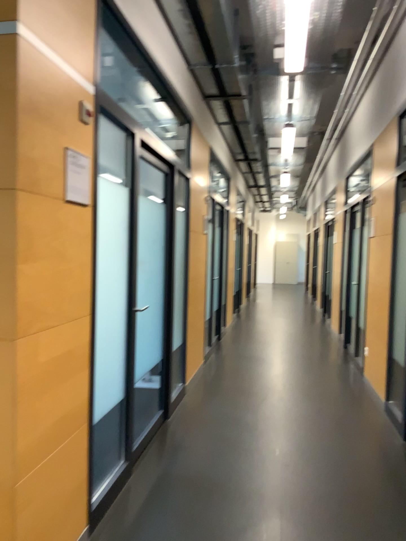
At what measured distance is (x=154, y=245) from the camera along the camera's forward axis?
3357mm

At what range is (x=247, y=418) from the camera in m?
3.71

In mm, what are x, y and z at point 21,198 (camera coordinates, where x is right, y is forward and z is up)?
(-620, 1521, 238)

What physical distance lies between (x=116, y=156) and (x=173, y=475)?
1933 millimetres

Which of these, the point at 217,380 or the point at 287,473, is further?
the point at 217,380

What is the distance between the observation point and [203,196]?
4918 mm

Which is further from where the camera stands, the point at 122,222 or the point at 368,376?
the point at 368,376

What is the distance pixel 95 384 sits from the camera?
2283 mm

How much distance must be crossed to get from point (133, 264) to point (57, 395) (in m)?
1.06

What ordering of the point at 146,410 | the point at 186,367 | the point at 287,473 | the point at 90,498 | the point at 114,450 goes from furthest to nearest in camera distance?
1. the point at 186,367
2. the point at 146,410
3. the point at 114,450
4. the point at 287,473
5. the point at 90,498

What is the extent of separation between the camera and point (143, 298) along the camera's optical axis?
10.5 feet

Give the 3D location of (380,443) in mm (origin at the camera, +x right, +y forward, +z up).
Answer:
(1288, 3270, -1276)

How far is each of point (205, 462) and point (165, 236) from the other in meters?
1.67

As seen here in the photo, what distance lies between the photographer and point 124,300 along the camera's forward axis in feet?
8.30

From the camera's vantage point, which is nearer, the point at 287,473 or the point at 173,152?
the point at 287,473

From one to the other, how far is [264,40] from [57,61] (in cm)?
267

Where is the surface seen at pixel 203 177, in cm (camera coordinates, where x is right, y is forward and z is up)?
(-1, 493, 101)

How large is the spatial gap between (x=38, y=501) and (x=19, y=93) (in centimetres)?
147

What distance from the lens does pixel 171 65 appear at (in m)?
3.54

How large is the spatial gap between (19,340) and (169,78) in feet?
8.81

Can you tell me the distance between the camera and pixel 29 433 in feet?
5.28

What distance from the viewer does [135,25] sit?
282cm

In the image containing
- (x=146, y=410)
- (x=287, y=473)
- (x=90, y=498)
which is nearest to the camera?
(x=90, y=498)
